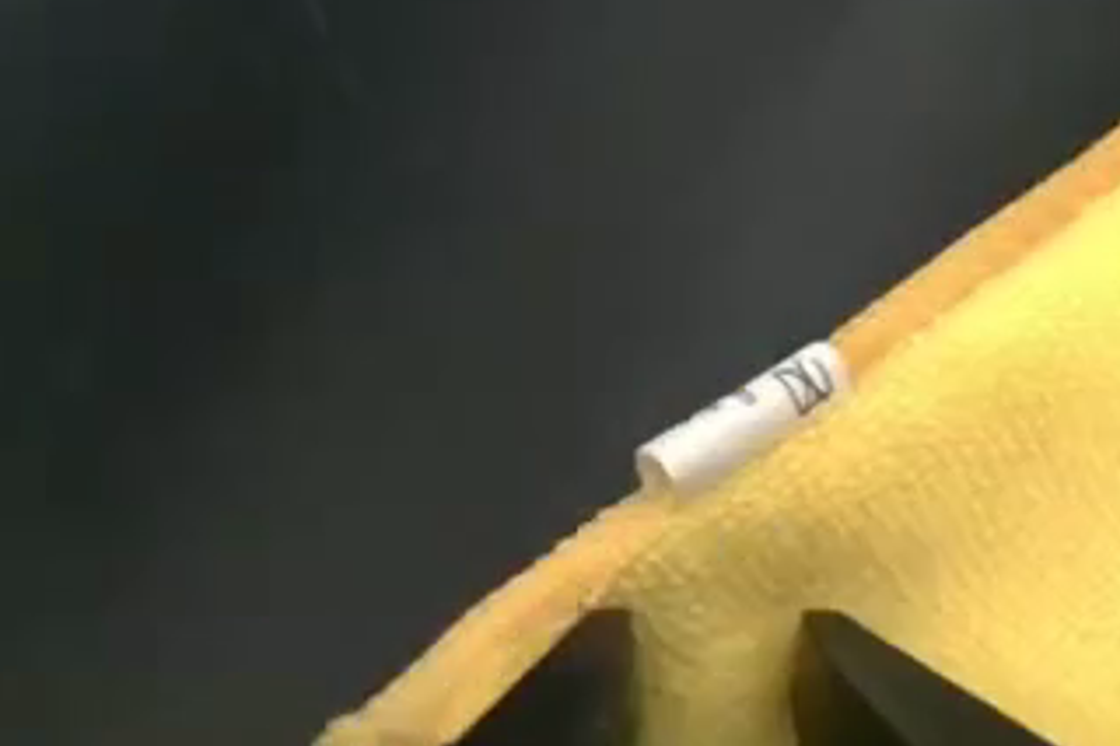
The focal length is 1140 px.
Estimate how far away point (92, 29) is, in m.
0.124
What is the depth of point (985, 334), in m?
0.118
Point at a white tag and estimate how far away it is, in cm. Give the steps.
Pixel: (750, 422)
Endpoints: (644, 485), (842, 365)
Span in the image = √((842 - 644)² + (485 - 365)²) = 232 px
Physical span ≈ 2.4 cm
Depth = focal length · physical span / span in the image = 1140 · 2.4 / 232 = 11.8 cm
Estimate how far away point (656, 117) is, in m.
0.128
